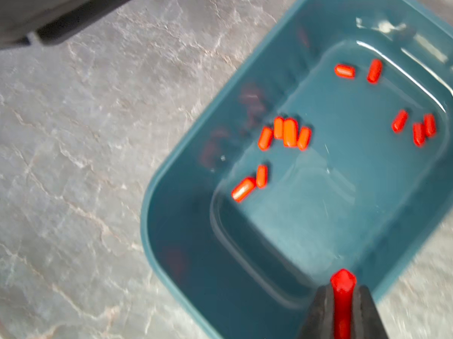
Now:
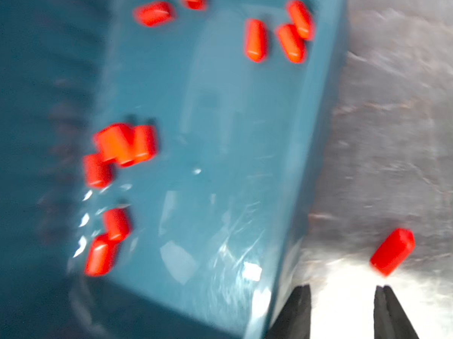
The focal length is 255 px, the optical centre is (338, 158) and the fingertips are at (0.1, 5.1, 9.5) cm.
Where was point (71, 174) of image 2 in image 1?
[250, 132]
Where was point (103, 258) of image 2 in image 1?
[246, 192]
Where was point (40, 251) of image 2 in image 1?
[204, 168]
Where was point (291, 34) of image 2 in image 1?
[421, 130]
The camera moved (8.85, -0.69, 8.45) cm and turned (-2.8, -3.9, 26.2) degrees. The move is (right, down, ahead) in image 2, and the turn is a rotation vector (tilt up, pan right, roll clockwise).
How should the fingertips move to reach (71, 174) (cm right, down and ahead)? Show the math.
Same point in image 1: (250, 132)
Lens distortion: small
Without the rotation = (250, 132) rotated by (2.8, 3.9, -26.2) degrees = (263, 157)
Parallax in x = 263 - 71 = 192 px
Pixels from centre = 263 - 338 = -75 px
Depth = (focal length * move right - pixels from centre * move ahead) / parallax = (255 * 8.85 - (-75) * 8.45) / 192 = (2256.75 - (-633.75)) / 192 = 2890.5 / 192 = 15.1 cm
Right of the camera = (x - centre x) * depth / focal length = (71 - 338) * 15.1 / 255 = -15.8 cm
Down from the camera = (y - centre y) * depth / focal length = (174 - 158) * 15.1 / 255 = 0.9 cm
Offset = (right, down, depth) - fingertips = (-15.8, 0.9, 15.1) - (0.1, 5.1, 9.5) = (-15.9, -4.2, 5.6) cm
Between the fingers? no
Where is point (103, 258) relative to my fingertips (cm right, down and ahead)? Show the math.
Same point in image 1: (246, 192)
Lens distortion: small
Without the rotation = (246, 192) rotated by (2.8, 3.9, -26.2) degrees = (286, 211)
Parallax in x = 286 - 103 = 183 px
Pixels from centre = 286 - 338 = -52 px
Depth = (focal length * move right - pixels from centre * move ahead) / parallax = (255 * 8.85 - (-52) * 8.45) / 183 = (2256.75 - (-439.4)) / 183 = 2696.15 / 183 = 14.7 cm
Right of the camera ≈ -13.6 cm
Down from the camera ≈ 5.4 cm
Offset = (right, down, depth) - fingertips = (-13.6, 5.4, 14.7) - (0.1, 5.1, 9.5) = (-13.7, 0.3, 5.2) cm
Between the fingers? no
